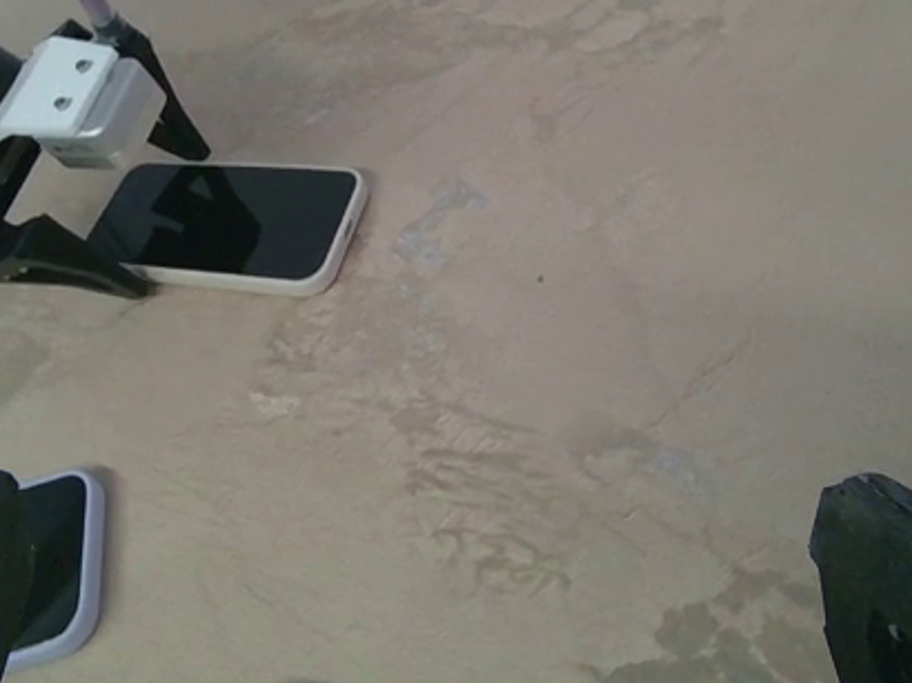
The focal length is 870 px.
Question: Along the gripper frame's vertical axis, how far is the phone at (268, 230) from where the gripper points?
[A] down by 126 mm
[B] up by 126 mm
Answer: A

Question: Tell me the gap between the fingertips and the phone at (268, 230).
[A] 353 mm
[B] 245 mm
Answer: A

